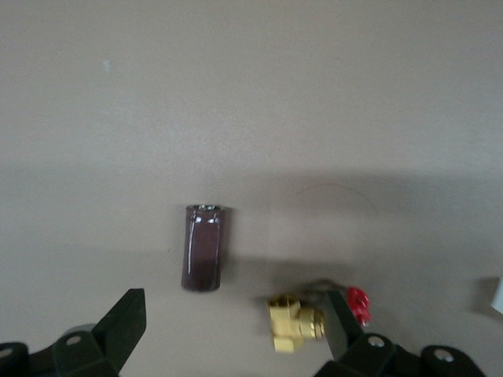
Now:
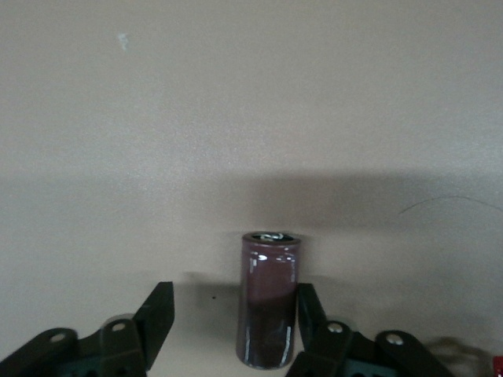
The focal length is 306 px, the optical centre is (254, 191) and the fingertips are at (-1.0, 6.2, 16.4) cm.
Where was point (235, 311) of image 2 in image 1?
[182, 257]
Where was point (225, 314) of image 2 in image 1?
[176, 260]
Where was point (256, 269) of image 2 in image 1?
[194, 228]
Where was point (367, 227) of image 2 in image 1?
[273, 203]
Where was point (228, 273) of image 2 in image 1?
[179, 233]
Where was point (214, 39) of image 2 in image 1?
[172, 68]
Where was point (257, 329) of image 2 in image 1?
[195, 268]
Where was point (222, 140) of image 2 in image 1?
[177, 139]
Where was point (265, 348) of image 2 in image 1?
[200, 279]
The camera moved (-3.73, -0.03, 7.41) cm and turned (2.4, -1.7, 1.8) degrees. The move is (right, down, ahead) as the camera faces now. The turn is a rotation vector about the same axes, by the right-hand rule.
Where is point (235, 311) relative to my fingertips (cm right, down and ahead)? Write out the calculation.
Same point in image 1: (182, 257)
Lens distortion: small
Corrected for the turn = (182, 257) rotated by (-2.4, 1.7, -1.8) degrees = (193, 272)
Shift in x = 193 - 235 = -42 px
Pixels from centre = 193 - 254 = -61 px
Depth = (focal length * move right - pixels from centre * move ahead) / shift = (306 * (-3.73) - (-61) * 7.41) / (-42) = (-1141.38 - (-452.01)) / (-42) = -689.37 / (-42) = 16.4 cm
Right of the camera = (x - centre x) * depth / focal length = (235 - 254) * 16.4 / 306 = -1.0 cm
Down from the camera = (y - centre y) * depth / focal length = (311 - 191) * 16.4 / 306 = 6.4 cm
From the fingertips = (right, down, depth) - fingertips = (-1.0, 6.4, 16.4) - (-1.0, 6.2, 16.4) = (0.0, 0.2, 0.0) cm
Would the fingertips close on that exact spot? yes
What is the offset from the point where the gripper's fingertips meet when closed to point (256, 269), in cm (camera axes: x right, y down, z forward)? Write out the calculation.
Same point in image 1: (194, 228)
Lens distortion: small
Corrected for the turn = (194, 228) rotated by (-2.4, 1.7, -1.8) degrees = (204, 243)
Shift in x = 204 - 256 = -52 px
Pixels from centre = 204 - 254 = -50 px
Depth = (focal length * move right - pixels from centre * move ahead) / shift = (306 * (-3.73) - (-50) * 7.41) / (-52) = (-1141.38 - (-370.5)) / (-52) = -770.88 / (-52) = 14.8 cm
Right of the camera = (x - centre x) * depth / focal length = (256 - 254) * 14.8 / 306 = 0.1 cm
Down from the camera = (y - centre y) * depth / focal length = (269 - 191) * 14.8 / 306 = 3.8 cm
From the fingertips = (right, down, depth) - fingertips = (0.1, 3.8, 14.8) - (-1.0, 6.2, 16.4) = (1.1, -2.4, -1.6) cm
Would the fingertips close on that exact spot? no
